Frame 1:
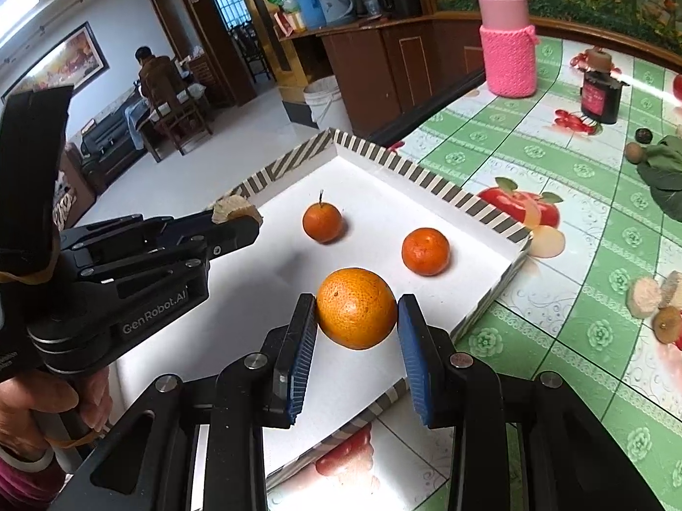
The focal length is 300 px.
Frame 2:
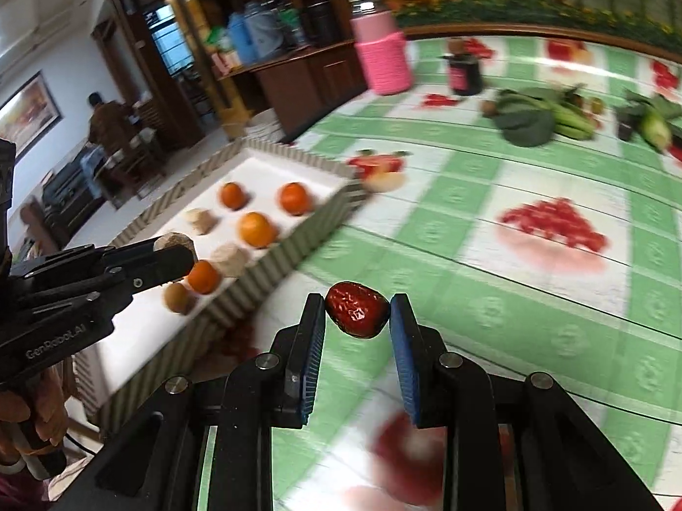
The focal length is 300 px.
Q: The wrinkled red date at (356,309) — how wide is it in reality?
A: about 26 millimetres
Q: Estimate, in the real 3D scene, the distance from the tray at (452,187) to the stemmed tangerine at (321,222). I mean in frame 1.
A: about 101 millimetres
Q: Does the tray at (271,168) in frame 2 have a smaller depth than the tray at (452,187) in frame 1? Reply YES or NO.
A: NO
